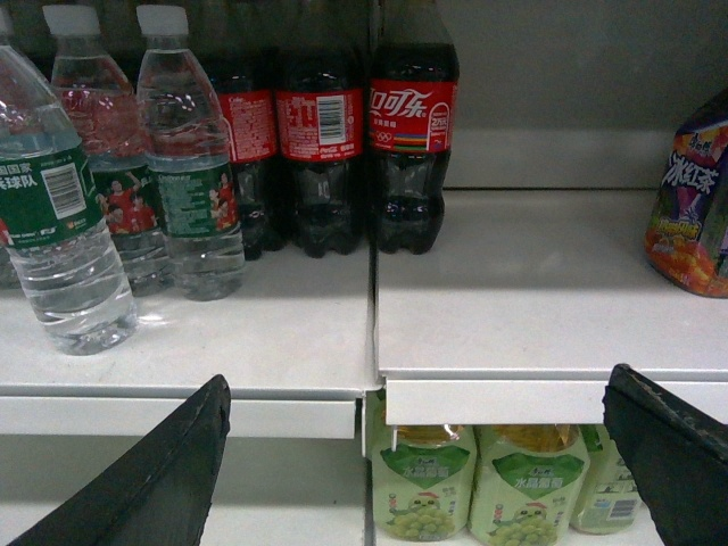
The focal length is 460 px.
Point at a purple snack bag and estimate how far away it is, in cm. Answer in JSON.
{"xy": [694, 205], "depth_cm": 37.2}
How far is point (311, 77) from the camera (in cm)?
37.6
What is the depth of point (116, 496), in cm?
6.4
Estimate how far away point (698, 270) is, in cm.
38.1
